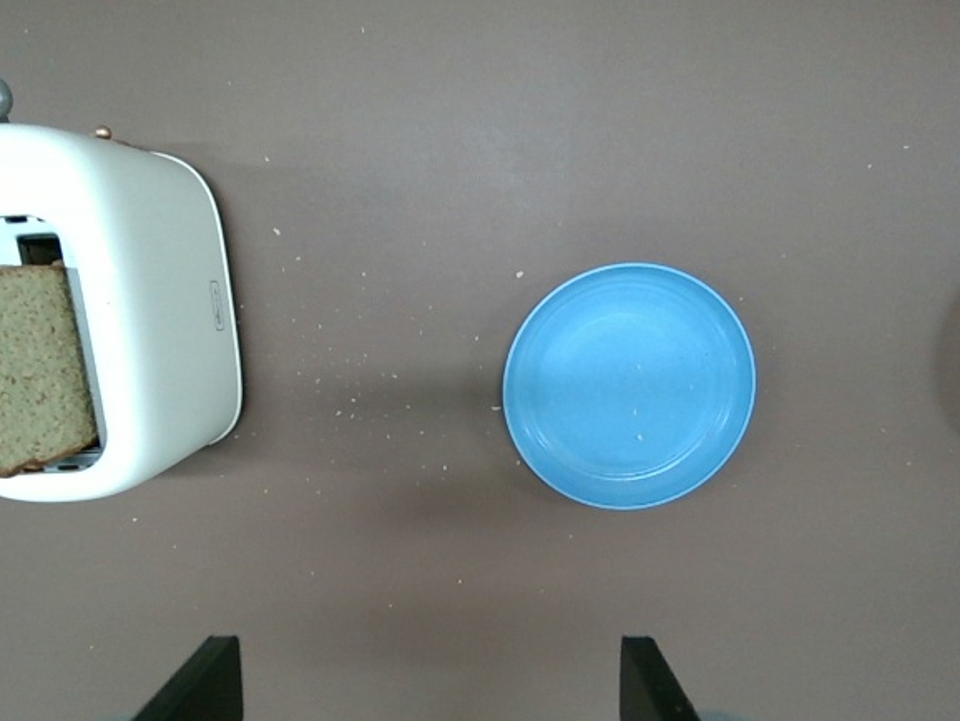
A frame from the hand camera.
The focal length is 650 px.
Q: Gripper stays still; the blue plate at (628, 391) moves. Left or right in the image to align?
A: left
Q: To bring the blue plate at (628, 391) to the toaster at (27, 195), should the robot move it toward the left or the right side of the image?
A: left
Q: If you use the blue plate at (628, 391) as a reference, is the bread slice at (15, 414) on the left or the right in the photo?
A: left
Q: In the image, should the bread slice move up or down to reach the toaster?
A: up
